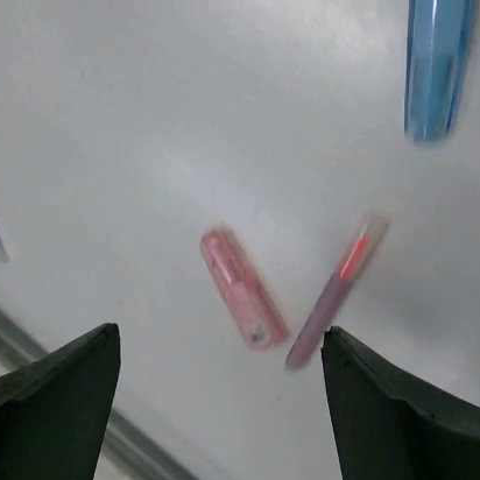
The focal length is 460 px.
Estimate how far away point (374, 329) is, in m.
0.275
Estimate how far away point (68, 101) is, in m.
0.316
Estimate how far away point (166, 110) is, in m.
0.284
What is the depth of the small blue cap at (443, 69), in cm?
19.7
